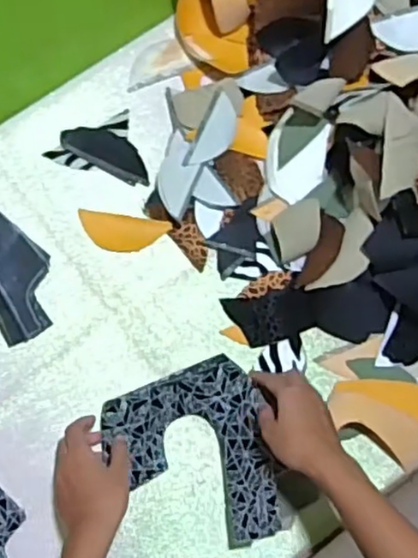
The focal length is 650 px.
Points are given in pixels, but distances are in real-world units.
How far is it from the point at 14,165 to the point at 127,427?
1.093 feet

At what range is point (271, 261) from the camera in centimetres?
74.6

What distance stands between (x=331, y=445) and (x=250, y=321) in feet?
0.619

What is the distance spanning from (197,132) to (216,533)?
0.446m

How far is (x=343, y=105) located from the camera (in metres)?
0.733

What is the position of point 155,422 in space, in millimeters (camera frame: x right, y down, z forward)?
(-57, 153, 674)

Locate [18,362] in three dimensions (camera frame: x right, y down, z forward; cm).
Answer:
(-20.8, 9.1, 68.9)

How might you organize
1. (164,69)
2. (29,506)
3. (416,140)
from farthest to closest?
(164,69), (416,140), (29,506)

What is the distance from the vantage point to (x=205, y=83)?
82.4cm

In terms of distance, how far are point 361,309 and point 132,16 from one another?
0.430m

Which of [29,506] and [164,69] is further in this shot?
[164,69]

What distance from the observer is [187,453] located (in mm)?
668

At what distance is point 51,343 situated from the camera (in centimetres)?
70.1

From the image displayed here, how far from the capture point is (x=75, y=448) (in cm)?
58.4

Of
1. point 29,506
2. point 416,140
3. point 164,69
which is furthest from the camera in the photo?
point 164,69

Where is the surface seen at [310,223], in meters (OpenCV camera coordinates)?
(0.110, -0.057, 0.739)

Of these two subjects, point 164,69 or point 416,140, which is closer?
point 416,140

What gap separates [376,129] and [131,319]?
32.3 centimetres

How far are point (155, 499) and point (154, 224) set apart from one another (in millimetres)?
312

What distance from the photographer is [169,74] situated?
2.707 feet

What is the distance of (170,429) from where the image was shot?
67.4cm

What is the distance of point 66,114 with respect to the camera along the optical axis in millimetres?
793
